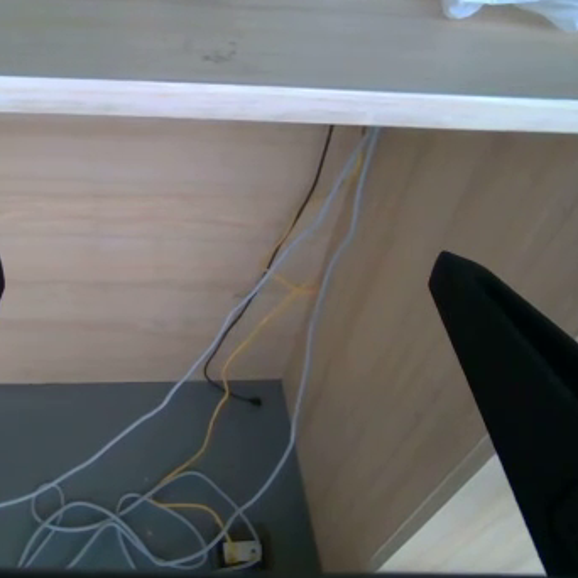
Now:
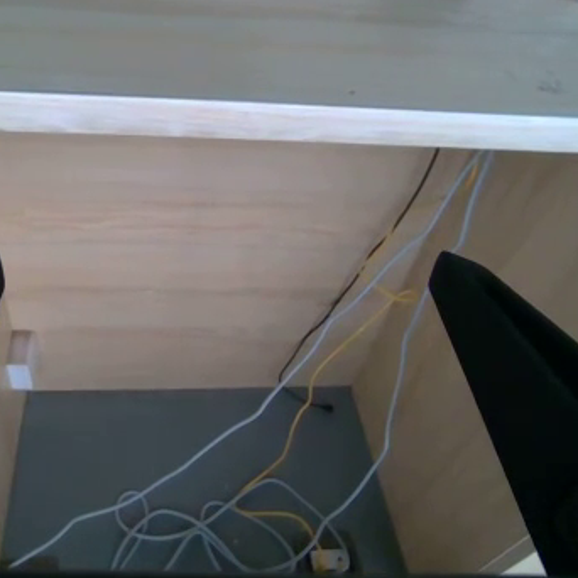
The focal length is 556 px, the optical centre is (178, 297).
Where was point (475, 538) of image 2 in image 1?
[368, 529]
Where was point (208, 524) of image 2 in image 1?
[122, 516]
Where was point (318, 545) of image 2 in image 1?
[228, 536]
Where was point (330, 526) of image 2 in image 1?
[244, 517]
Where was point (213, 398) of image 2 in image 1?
[140, 390]
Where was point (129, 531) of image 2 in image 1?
[42, 523]
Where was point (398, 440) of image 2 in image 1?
[313, 432]
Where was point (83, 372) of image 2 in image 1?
[9, 364]
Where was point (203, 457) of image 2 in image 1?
[124, 448]
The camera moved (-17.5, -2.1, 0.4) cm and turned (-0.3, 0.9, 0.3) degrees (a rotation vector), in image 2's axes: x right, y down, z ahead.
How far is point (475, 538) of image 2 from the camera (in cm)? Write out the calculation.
Match in image 1: (368, 529)
Lens distortion: small
Corrected for the turn = (368, 529) rotated by (0.3, -0.9, -0.3) degrees = (359, 523)
Parallax in x = 359 − 475 = -116 px
Pixels from centre = 359 − 178 = 181 px
Depth = (focal length × move right − pixels from centre × move ahead) ÷ parallax = (556 × (-17.5) − 181 × 0.4) ÷ (-116) = (-9730 − 72.4) ÷ (-116) = -9802.4 ÷ (-116) = 84.5 cm
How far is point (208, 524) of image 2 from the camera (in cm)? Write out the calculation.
Match in image 1: (122, 516)
Lens distortion: small
Corrected for the turn = (122, 516) rotated by (0.3, -0.9, -0.3) degrees = (114, 513)
Parallax in x = 114 − 208 = -94 px
Pixels from centre = 114 − 178 = -64 px
Depth = (focal length × move right − pixels from centre × move ahead) ÷ parallax = (556 × (-17.5) − (-64) × 0.4) ÷ (-94) = (-9730 − (-25.6)) ÷ (-94) = -9704.4 ÷ (-94) = 103.2 cm
